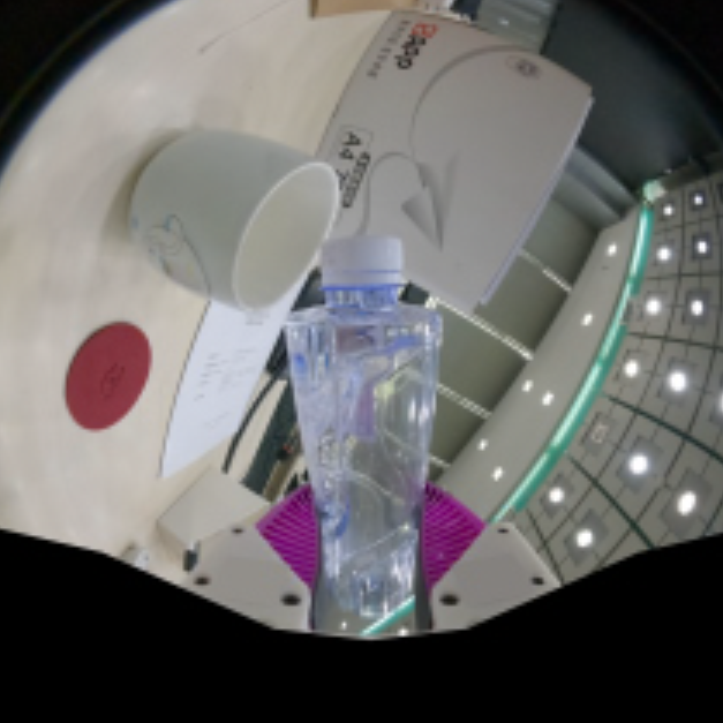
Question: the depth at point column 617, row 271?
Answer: Approximately 275.1 cm.

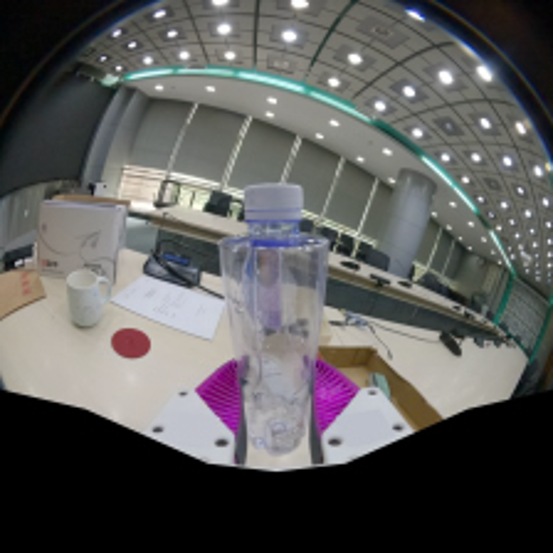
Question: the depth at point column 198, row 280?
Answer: Approximately 69.5 cm.

